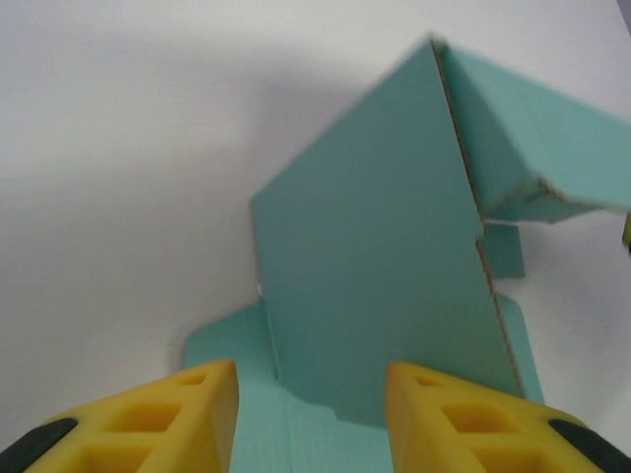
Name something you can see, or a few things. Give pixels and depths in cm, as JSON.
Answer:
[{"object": "box", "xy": [376, 267], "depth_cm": 10.1}, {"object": "flat card", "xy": [311, 419], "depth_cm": 16.1}]

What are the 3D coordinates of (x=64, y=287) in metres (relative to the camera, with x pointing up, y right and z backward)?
(-0.016, -0.079, -0.123)

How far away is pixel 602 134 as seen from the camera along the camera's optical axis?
107 mm

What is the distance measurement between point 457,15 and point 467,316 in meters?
0.301

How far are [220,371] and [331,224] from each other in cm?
5.3

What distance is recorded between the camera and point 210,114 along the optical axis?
164 millimetres

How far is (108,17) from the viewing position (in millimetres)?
149

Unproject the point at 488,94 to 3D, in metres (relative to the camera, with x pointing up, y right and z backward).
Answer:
(0.028, 0.035, -0.076)

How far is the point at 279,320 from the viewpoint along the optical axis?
0.149 metres

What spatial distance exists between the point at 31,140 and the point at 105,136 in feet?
0.073

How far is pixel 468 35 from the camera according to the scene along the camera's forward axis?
0.301 meters

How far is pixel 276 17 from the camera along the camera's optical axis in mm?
196

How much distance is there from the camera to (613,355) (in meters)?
0.320

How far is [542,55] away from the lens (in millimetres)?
372

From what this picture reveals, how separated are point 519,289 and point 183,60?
0.806ft

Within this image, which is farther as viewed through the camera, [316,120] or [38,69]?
[316,120]

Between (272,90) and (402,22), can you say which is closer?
(272,90)

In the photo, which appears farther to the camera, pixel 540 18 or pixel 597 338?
pixel 540 18
